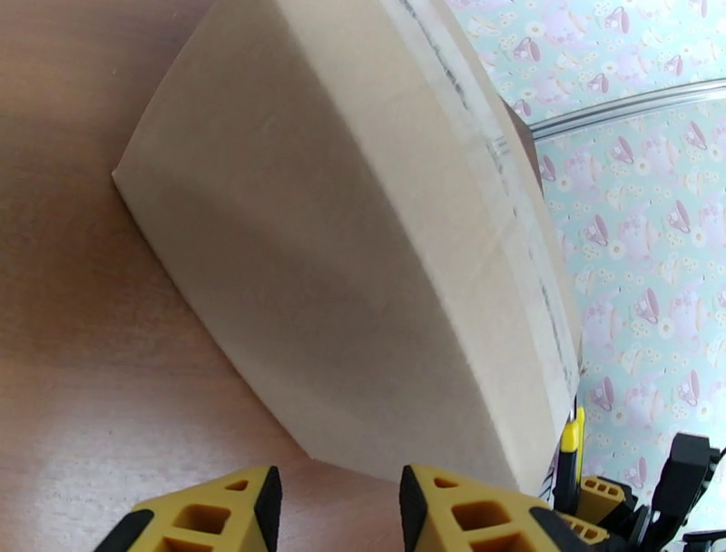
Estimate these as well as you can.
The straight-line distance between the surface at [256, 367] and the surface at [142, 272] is 8.6 centimeters.
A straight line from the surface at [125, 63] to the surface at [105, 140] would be 6.3 centimeters long.
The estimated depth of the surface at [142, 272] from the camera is 19.9 centimeters.
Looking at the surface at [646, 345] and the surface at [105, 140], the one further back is the surface at [646, 345].
